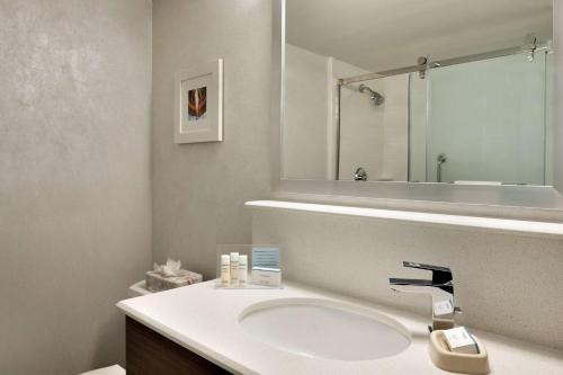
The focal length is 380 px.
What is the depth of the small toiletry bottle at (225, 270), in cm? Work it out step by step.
Edge pixels: (225, 254), (225, 286)
True size ~ 10.5 cm
Size in pixels = 286 - 254 = 32 px
Depth = focal length * true size / size in pixels = 380 * 10.5 / 32 = 124.7 cm
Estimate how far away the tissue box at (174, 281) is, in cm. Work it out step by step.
Edge pixels: (145, 282), (201, 274)
True size ~ 23.8 cm
Size in pixels = sqrt((201 - 145)**2 + (282 - 274)**2) = 57 px
Depth = focal length * true size / size in pixels = 380 * 23.8 / 57 = 158.7 cm
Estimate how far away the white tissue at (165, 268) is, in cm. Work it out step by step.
Edge pixels: (153, 267), (181, 267)
True size ~ 12.2 cm
Size in pixels = 181 - 153 = 28 px
Depth = focal length * true size / size in pixels = 380 * 12.2 / 28 = 165.6 cm
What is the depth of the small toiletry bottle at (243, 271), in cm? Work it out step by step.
Edge pixels: (243, 254), (243, 285)
True size ~ 10.4 cm
Size in pixels = 285 - 254 = 31 px
Depth = focal length * true size / size in pixels = 380 * 10.4 / 31 = 127.5 cm
